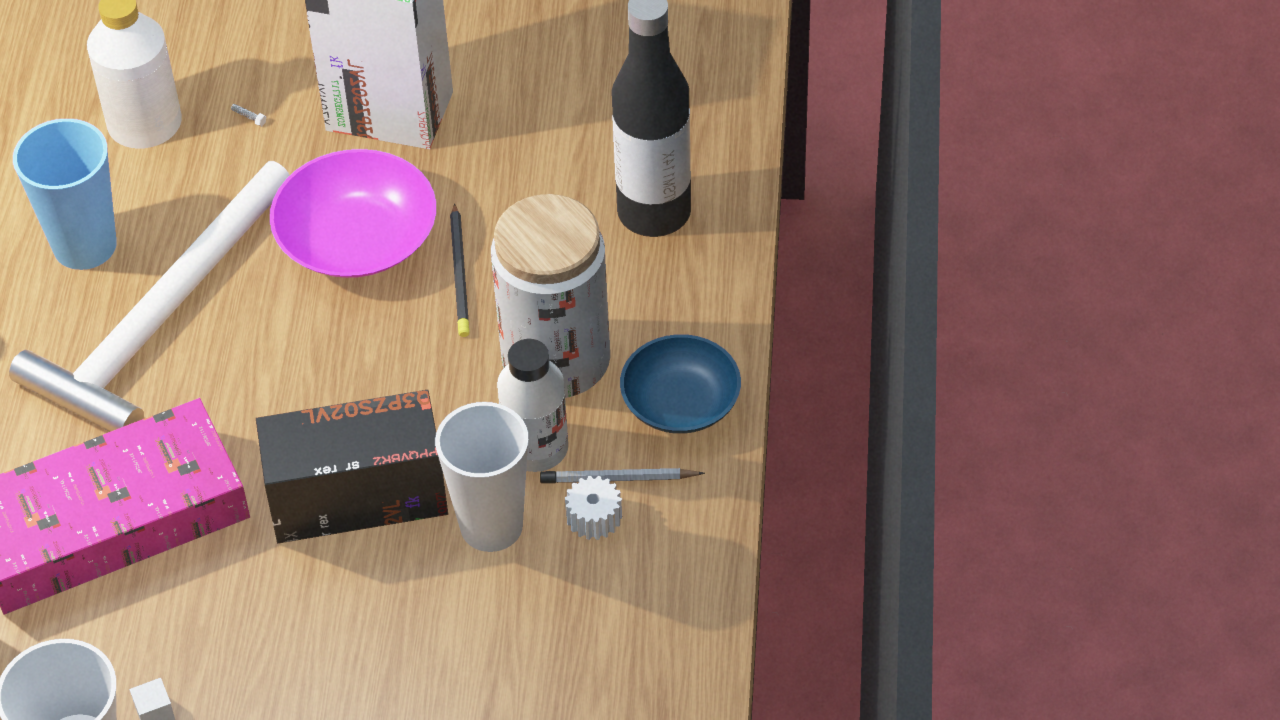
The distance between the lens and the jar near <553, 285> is 2.14 m.
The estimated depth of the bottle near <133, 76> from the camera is 2.35 m.
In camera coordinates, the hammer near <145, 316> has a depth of 2.28 m.
